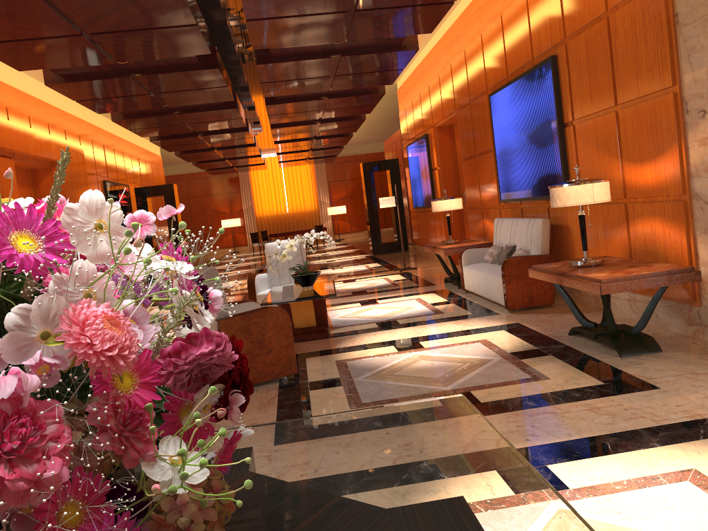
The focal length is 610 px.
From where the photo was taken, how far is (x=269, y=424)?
1.57 meters

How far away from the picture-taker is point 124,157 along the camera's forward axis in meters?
15.8

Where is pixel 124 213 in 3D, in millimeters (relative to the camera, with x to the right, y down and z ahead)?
(-5580, -672, 14871)

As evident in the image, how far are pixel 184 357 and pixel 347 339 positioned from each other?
17.8ft

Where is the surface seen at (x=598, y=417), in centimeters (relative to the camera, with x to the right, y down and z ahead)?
(132, 95, 331)

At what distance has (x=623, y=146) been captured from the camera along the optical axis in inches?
205

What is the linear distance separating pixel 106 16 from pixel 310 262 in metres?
11.4

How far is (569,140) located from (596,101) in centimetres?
66

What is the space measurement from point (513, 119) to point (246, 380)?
7.15 metres

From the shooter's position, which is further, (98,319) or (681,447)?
(681,447)

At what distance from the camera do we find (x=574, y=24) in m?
5.77

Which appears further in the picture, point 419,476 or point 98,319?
point 419,476

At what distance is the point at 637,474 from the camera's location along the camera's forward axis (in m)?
2.62

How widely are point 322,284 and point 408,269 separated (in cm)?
512

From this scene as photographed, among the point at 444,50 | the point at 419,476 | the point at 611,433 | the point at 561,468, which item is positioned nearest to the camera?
the point at 419,476

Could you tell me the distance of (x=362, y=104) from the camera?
11.9m

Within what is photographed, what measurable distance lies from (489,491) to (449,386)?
3.15 m

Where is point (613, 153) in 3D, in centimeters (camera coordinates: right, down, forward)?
(228, -76, 537)

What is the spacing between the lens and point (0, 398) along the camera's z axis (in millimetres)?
544

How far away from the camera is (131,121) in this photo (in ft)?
35.4

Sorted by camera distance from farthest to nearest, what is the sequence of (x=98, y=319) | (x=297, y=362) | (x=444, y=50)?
(x=444, y=50), (x=297, y=362), (x=98, y=319)

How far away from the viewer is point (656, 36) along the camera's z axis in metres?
4.58

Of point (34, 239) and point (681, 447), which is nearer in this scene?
point (34, 239)
